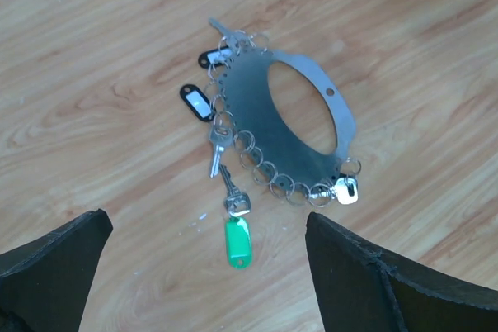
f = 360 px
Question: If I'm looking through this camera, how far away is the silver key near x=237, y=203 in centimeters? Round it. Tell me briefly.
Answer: The depth is 34 cm.

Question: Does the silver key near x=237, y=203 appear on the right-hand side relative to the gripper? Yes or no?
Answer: Yes

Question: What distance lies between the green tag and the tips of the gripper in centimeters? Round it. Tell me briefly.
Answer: 19 cm from the fingertips.

